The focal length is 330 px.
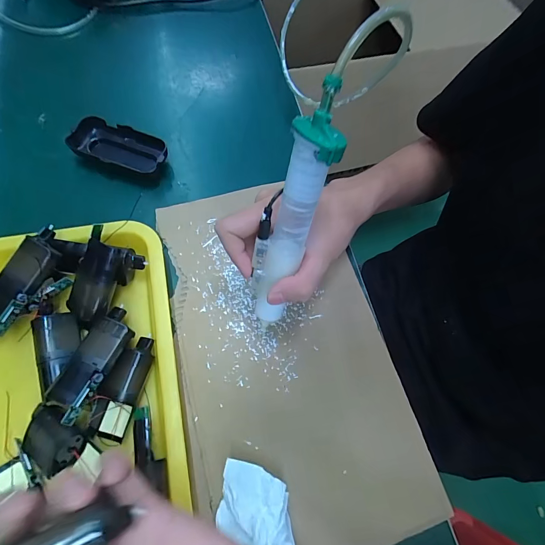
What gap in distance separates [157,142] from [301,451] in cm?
36.4

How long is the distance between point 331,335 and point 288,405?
0.263 ft

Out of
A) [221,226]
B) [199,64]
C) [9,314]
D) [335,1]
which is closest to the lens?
[221,226]

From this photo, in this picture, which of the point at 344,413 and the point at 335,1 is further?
the point at 335,1

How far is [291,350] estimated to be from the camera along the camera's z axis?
326 mm

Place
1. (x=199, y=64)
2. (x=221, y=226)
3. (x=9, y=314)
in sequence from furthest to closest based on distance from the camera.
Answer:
1. (x=199, y=64)
2. (x=9, y=314)
3. (x=221, y=226)

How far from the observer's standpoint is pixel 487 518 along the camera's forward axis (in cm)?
106.0

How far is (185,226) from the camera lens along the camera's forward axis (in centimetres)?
37.0

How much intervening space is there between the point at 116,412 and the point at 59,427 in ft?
0.146

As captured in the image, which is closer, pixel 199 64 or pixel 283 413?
pixel 283 413

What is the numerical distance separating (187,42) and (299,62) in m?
0.508

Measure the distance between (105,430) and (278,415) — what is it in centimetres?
15.3

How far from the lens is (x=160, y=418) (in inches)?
11.72

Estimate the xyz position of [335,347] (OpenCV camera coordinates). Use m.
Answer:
(0.064, 0.076, 0.331)

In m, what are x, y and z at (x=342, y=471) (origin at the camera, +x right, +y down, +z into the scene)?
(0.062, 0.177, 0.292)

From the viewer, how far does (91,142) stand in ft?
1.323

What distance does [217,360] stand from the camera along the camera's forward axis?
0.318m

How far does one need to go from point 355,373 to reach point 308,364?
47mm

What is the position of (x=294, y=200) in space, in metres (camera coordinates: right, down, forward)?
(0.015, -0.047, 0.216)

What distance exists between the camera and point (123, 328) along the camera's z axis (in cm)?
29.2

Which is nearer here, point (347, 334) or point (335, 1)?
point (347, 334)

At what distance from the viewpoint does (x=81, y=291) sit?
1.000 feet

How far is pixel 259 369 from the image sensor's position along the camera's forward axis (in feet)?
1.044
